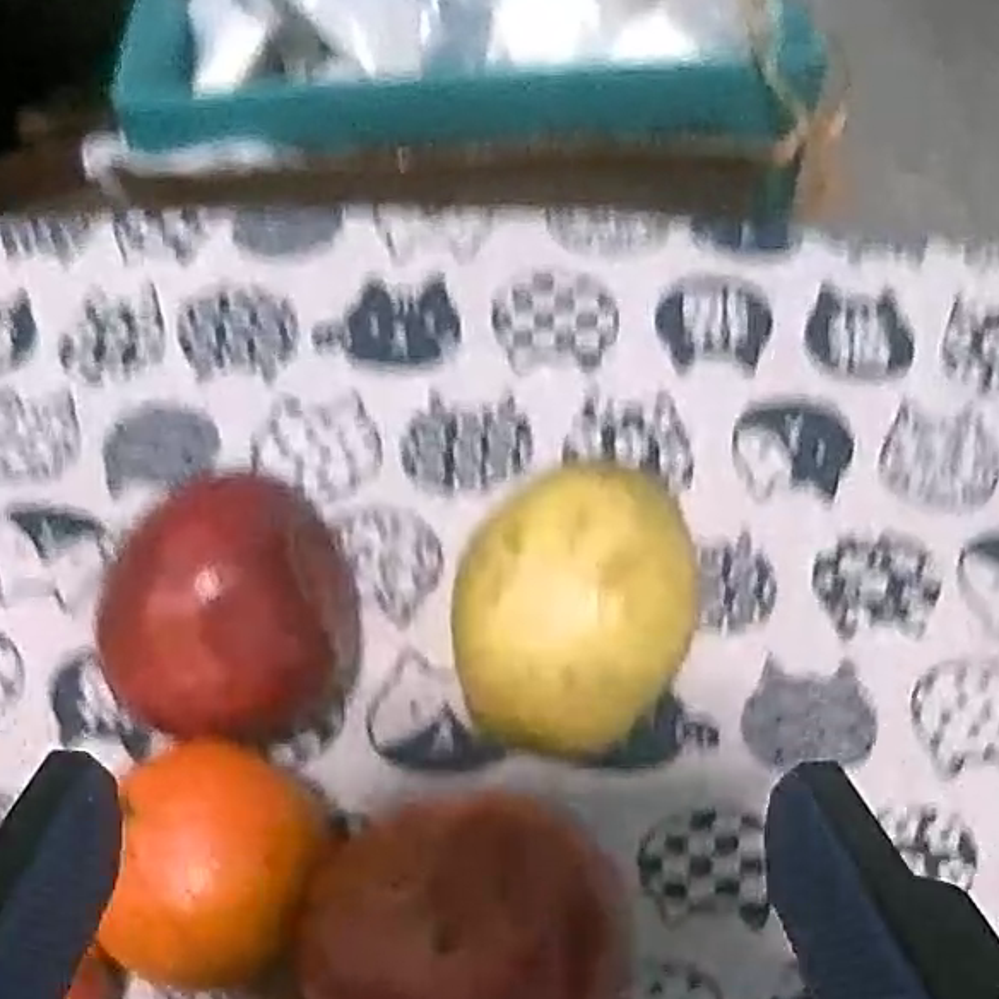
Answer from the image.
Query: Any idea how wide the red apple is?
Result: 6.9 centimeters
Query: Exceeds 10 centimeters in width: the yellow fruit @ (570, 604)?
Result: No
Query: Can you tell how far the red apple is from the camera?
Result: 24.6 centimeters
Query: For the dark red fruit @ (464, 970) and the yellow fruit @ (570, 604), which is farther from the camera?
Result: The yellow fruit
